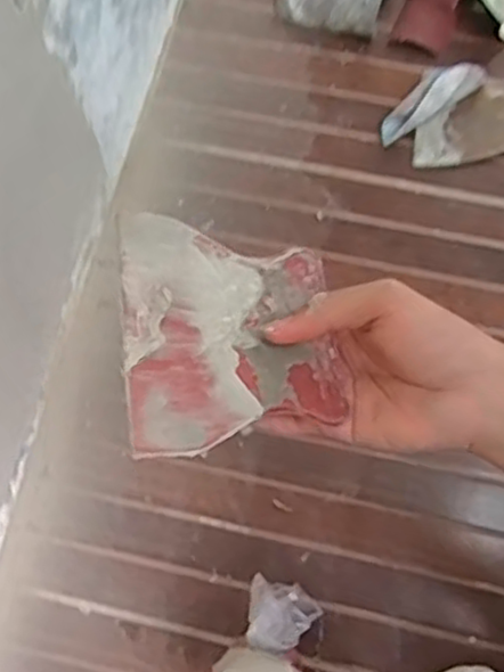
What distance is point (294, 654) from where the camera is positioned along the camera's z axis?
577mm

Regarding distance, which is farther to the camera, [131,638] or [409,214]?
[409,214]

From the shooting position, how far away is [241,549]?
0.598 meters

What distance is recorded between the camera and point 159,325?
374 mm

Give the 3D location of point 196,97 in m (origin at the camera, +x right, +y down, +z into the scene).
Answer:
(-0.050, -0.216, 0.742)

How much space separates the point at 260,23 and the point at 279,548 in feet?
1.566

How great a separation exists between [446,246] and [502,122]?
13.5 centimetres

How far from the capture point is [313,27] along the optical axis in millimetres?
755

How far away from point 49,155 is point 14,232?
0.232 feet

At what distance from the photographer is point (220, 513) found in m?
0.611

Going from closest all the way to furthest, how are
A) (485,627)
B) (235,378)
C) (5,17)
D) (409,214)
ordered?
(235,378)
(5,17)
(485,627)
(409,214)

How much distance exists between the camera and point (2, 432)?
573 mm

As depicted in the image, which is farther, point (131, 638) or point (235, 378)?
point (131, 638)

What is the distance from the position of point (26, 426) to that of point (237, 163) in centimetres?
29.3

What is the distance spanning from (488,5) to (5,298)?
1.659 ft

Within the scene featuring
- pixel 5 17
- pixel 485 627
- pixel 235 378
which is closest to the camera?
pixel 235 378

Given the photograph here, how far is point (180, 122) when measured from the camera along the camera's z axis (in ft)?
2.414

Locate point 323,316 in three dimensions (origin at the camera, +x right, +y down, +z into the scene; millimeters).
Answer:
(33, -9, 375)

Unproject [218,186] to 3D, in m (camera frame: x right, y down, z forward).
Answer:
(-0.029, -0.130, 0.709)

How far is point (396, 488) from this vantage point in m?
0.619

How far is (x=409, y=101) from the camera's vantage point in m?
0.715

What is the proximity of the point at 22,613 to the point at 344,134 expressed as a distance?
0.478 meters

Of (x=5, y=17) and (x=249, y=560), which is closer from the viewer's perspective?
(x=5, y=17)
